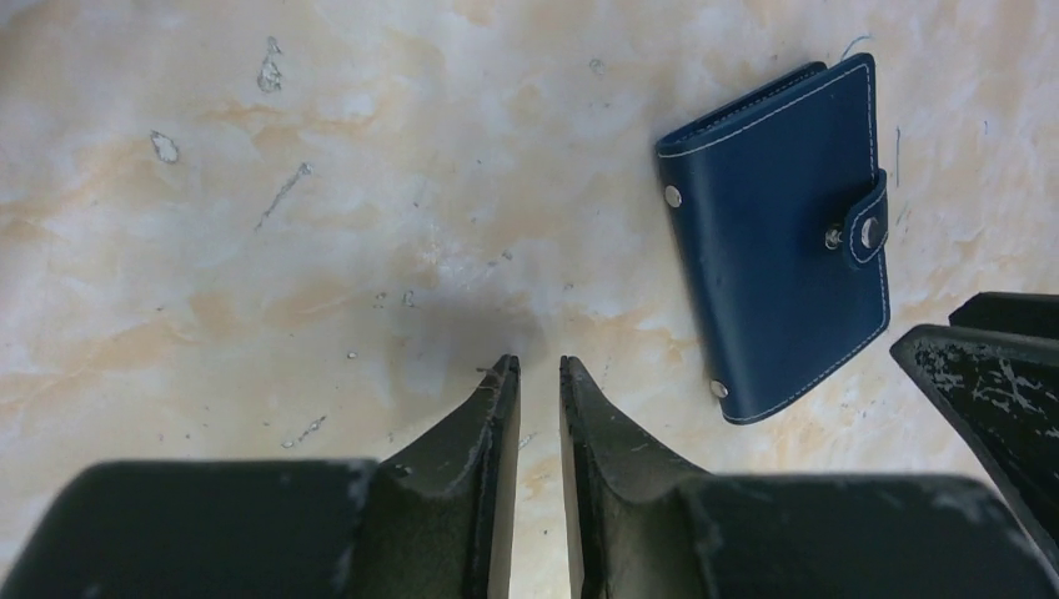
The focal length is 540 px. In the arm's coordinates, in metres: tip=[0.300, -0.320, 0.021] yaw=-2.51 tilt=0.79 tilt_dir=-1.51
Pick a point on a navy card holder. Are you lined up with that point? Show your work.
Navy card holder: at (773, 180)
Going straight down, the gripper lands at: (525, 361)
Gap right in the image: about 0.074 m
Gap up in the image: about 0.051 m
Image right, in the arm's axes = (cos(yaw), sin(yaw)) = (cos(-2.51), sin(-2.51)) = (-0.807, -0.590)
Image up, in the arm's axes = (-sin(yaw), cos(yaw)) = (0.590, -0.807)
Move = gap right * image right + gap up * image up = 0.074 * (-0.807, -0.590) + 0.051 * (0.590, -0.807) = (-0.030, -0.085) m
New position = tip + move = (0.300, -0.320) + (-0.030, -0.085) = (0.270, -0.405) m
Length of the move = sqrt((-0.030)^2 + (-0.085)^2) = 0.090 m
Lined up (within 0.02 m)? 0.090 >= 0.02, so no
